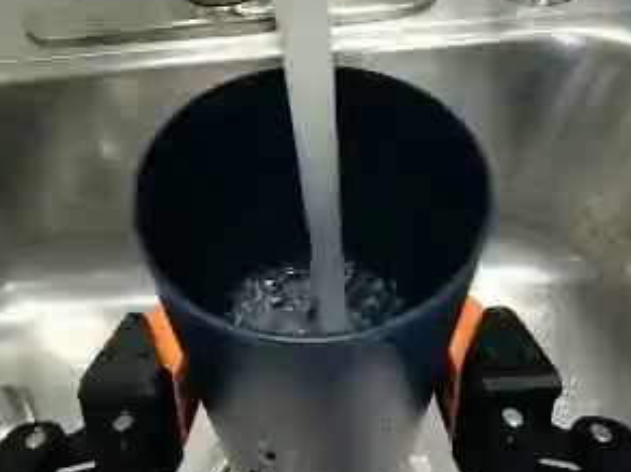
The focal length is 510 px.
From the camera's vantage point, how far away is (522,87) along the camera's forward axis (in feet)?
1.032

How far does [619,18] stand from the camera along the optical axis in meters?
0.298

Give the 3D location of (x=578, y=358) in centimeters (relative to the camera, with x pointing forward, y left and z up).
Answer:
(38.1, -19.1, -8.9)

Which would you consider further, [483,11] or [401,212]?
[483,11]

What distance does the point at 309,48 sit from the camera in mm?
107

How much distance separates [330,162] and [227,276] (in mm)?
57

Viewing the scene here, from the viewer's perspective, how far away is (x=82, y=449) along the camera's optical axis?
0.125 meters

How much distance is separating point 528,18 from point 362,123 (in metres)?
0.227

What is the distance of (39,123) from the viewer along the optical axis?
325 millimetres

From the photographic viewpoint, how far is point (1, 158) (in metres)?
0.341

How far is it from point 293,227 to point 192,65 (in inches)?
7.10

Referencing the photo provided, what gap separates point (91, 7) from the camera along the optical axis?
32.2 centimetres

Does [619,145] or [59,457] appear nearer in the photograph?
[59,457]

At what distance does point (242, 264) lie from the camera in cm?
16.5

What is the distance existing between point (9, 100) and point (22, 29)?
0.052 m

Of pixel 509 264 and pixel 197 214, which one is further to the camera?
pixel 509 264

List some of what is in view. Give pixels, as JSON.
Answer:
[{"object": "dark blue cup", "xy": [315, 401]}]

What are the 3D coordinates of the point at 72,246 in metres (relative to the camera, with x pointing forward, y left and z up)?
(0.407, 0.193, -0.008)
